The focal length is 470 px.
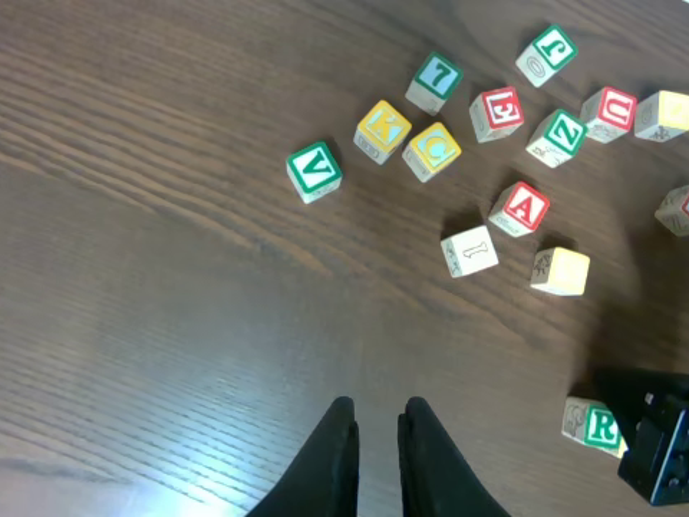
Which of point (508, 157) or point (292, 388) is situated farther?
point (508, 157)

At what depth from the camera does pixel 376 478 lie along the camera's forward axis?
343mm

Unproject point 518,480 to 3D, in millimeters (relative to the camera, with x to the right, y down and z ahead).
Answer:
(136, 172, 352)

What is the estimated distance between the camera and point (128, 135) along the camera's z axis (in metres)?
0.35

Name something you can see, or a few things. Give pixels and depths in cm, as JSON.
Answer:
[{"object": "cube", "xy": [523, 208], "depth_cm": 34.3}]

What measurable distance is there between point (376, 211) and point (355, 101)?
0.299 ft

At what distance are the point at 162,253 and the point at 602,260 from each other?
0.35 m

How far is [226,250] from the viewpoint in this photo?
0.35 m

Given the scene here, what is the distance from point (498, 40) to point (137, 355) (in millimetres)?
381

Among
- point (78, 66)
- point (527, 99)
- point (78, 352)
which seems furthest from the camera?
point (527, 99)

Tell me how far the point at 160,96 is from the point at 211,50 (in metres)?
0.05

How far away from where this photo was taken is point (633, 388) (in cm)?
31.2

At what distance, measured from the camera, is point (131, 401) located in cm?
33.5

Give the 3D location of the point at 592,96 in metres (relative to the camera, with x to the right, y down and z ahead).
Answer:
(0.208, -0.135, 0.376)

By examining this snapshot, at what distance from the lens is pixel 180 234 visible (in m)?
0.35

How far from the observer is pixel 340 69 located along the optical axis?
1.229 feet

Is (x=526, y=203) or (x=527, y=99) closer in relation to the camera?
(x=526, y=203)

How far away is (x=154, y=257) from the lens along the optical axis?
347 mm
